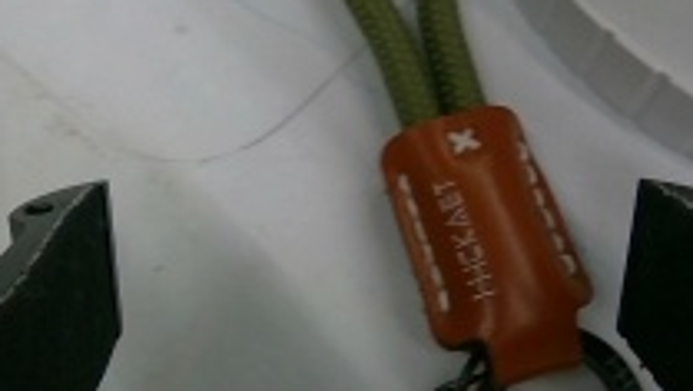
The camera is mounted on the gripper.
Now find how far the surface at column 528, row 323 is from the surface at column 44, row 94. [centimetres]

Somewhere around 9.4 centimetres.

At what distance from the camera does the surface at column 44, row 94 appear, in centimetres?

About 13.1 centimetres.

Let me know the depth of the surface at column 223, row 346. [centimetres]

Maybe 11.4 centimetres.

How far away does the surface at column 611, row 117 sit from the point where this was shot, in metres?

It's 0.121 metres away.

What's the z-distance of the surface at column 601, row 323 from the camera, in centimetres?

The surface at column 601, row 323 sits about 11.1 centimetres away.

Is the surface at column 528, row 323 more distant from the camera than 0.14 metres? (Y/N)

N

